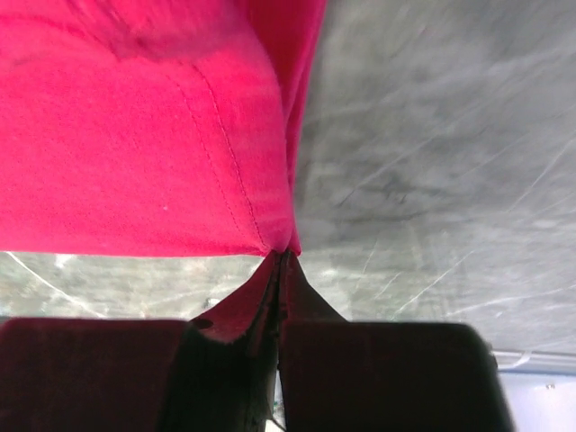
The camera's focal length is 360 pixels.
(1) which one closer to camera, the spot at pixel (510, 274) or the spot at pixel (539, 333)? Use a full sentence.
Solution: Of the spot at pixel (510, 274) and the spot at pixel (539, 333), nearest the camera position is the spot at pixel (510, 274).
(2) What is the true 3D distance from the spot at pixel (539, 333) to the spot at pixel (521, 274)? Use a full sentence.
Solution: The spot at pixel (539, 333) and the spot at pixel (521, 274) are 13.5 cm apart.
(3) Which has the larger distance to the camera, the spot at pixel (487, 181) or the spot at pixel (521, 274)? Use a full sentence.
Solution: When the spot at pixel (487, 181) and the spot at pixel (521, 274) are compared by camera distance, the farther is the spot at pixel (521, 274).
